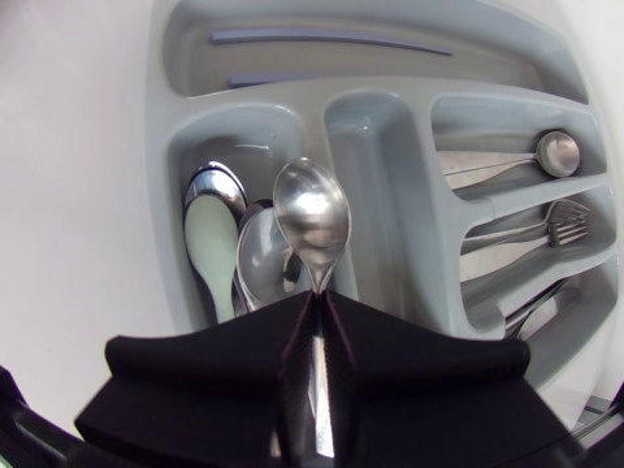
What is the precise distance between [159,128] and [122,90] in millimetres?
66

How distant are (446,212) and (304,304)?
0.253 feet

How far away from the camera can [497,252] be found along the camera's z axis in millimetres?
180

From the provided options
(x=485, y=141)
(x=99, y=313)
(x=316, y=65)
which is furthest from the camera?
(x=485, y=141)

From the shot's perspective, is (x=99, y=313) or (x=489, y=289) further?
(x=489, y=289)

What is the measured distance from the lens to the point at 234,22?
0.455ft

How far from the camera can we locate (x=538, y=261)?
18.2cm

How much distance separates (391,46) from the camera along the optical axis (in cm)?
17.2

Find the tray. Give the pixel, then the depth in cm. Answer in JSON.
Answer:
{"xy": [307, 20], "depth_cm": 15.0}

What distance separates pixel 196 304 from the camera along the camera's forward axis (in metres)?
0.116

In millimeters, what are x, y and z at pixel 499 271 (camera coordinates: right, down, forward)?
(134, 28, 181)

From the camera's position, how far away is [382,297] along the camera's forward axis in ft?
0.490

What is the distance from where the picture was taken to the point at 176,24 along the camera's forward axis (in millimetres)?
115

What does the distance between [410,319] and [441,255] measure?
0.143 feet

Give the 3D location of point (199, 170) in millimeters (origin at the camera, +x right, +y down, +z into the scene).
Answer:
(-51, -28, 124)

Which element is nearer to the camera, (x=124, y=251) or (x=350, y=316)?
(x=350, y=316)

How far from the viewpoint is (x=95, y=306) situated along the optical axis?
0.126 meters

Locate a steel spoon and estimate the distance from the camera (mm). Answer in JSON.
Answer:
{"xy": [312, 213], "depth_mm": 102}

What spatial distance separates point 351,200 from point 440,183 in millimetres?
46
